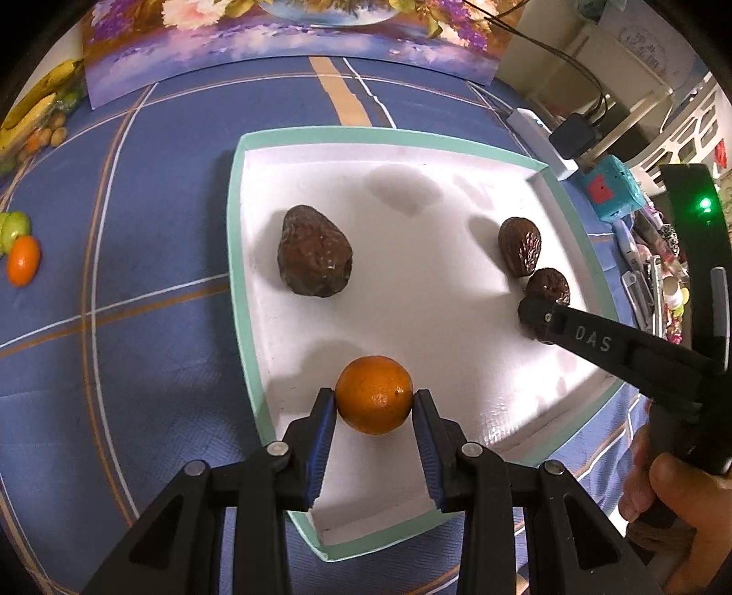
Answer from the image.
- What's the range from the camera to the orange seen at <374, 395>?
a) 242 mm b) 109 mm c) 163 mm d) 359 mm
- b)
- What's the range from the camera to the spot at <409, 507>?
a) 130 mm b) 241 mm
- a)
- What's the range from the camera to the spot at <379, 343>?
a) 152 mm b) 237 mm
- a)
- What's the range from the camera to the spot at <363, 408>?
a) 64 mm b) 109 mm
- b)
